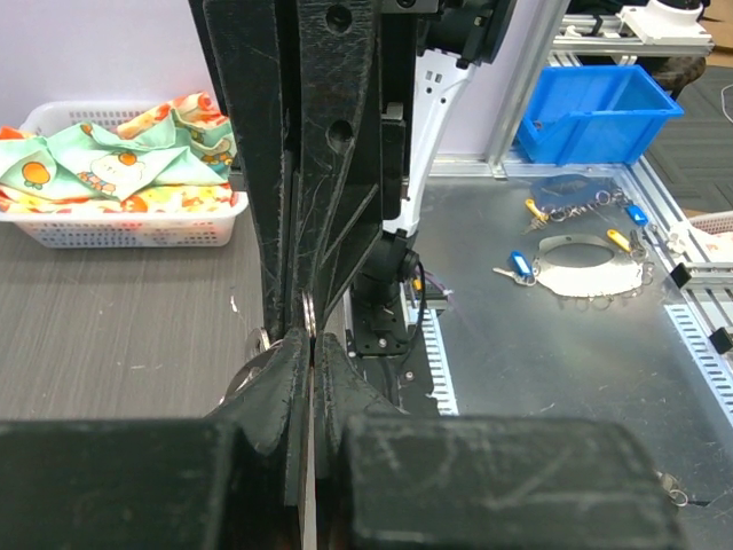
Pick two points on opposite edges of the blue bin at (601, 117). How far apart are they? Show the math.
Actual span: about 18.1 cm
Edges: (599, 65), (601, 162)
Span in the image = sqrt((601 - 599)^2 + (162 - 65)^2) = 97 px
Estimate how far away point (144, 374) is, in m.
0.62
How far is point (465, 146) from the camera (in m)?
0.88
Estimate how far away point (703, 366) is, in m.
0.65
